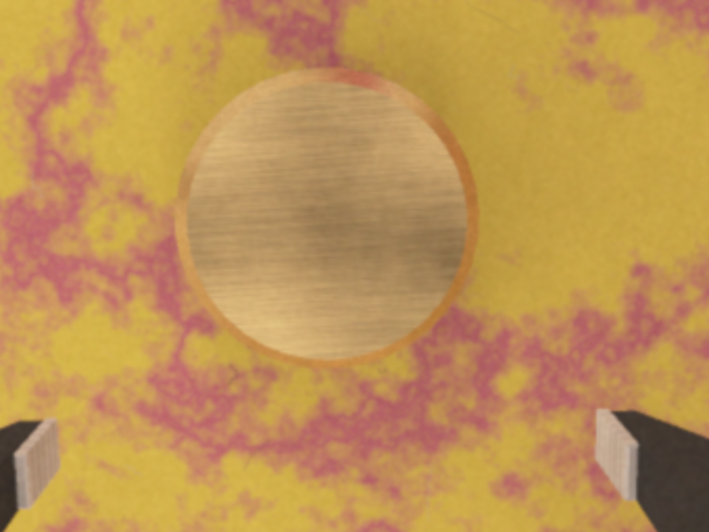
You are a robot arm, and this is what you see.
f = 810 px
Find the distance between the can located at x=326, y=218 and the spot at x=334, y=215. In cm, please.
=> around 0.2cm
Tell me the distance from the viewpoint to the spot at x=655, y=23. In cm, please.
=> around 24.7cm
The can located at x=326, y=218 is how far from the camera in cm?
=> around 22.1cm
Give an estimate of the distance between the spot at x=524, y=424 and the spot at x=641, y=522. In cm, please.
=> around 5.3cm
